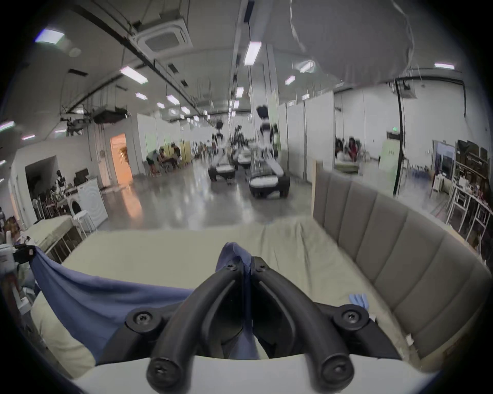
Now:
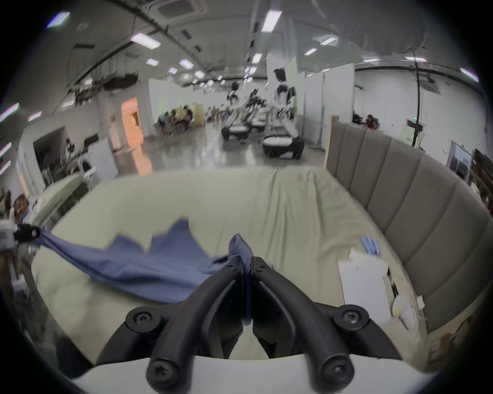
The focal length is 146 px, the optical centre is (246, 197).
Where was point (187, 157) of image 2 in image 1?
[176, 197]
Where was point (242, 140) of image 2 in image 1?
[229, 181]
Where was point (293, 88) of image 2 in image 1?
[275, 125]
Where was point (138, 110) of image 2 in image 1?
[127, 146]
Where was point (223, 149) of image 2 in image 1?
[211, 190]
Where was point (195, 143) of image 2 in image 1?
[184, 181]
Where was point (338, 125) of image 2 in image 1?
[322, 173]
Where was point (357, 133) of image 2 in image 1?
[343, 183]
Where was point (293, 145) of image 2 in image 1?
[280, 185]
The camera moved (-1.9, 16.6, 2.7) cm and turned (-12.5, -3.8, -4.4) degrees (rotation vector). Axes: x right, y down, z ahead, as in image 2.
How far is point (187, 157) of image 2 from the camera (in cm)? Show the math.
In image 1: (176, 197)
Lens distortion: too large to triangulate
Depth ~ 291.3 cm
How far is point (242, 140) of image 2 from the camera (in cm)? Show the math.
In image 1: (229, 181)
Lens distortion: small
Corrected for the turn = (229, 181) rotated by (12.5, 3.8, 4.4) degrees = (241, 147)
Shift in y = 147 - 140 = 7 px, too small to triangulate
Depth ~ 342.9 cm
